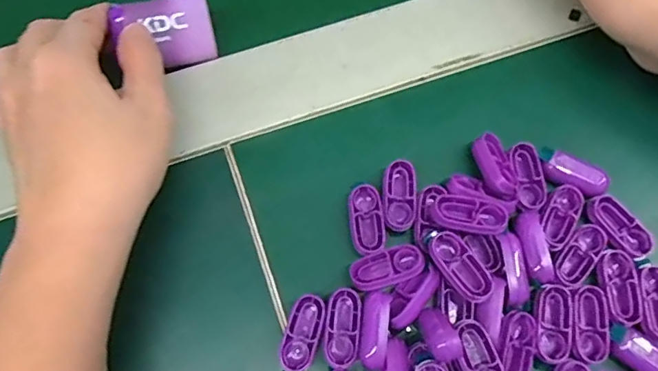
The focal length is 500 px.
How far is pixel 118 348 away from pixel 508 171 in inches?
7.76

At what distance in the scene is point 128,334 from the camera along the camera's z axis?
22.3cm

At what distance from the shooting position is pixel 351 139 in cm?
27.3

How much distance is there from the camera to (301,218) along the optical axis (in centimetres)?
25.9

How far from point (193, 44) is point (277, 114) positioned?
0.059 m

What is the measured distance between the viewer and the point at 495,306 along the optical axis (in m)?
0.223

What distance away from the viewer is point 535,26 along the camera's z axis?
0.279 metres

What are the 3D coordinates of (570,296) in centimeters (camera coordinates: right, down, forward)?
(11.0, 5.1, 22.9)

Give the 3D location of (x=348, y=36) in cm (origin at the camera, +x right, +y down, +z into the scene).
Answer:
(1.1, -8.2, 27.9)

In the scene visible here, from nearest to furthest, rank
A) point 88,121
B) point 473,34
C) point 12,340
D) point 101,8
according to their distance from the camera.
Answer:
point 12,340
point 88,121
point 101,8
point 473,34

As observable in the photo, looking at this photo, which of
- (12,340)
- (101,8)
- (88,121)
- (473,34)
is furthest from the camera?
(473,34)

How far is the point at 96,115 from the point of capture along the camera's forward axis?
20.7 centimetres

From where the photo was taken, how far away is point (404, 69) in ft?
0.904

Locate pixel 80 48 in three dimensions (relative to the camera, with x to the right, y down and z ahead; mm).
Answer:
(-108, -59, 218)

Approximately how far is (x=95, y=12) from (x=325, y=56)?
0.119 m

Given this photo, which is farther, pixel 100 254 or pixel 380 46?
pixel 380 46

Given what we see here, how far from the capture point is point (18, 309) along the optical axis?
185mm

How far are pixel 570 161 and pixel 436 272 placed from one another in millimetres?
89

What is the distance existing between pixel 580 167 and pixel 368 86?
0.114m

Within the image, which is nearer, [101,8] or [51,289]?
[51,289]

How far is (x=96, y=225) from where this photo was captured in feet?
0.646

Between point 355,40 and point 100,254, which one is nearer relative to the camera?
point 100,254

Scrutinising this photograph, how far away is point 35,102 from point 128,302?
94 mm
